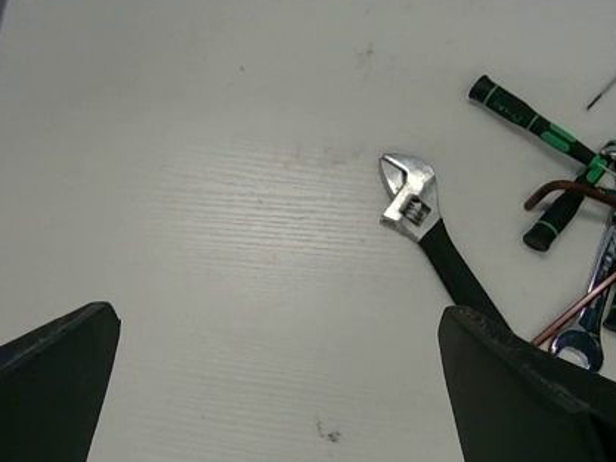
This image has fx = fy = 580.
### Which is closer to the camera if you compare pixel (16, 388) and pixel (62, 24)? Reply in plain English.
Looks like pixel (16, 388).

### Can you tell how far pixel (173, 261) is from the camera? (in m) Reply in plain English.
It's roughly 0.392 metres from the lens.

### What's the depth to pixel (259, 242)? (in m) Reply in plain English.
That's 0.394 metres.

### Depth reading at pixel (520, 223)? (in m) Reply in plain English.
Its depth is about 0.392 metres.

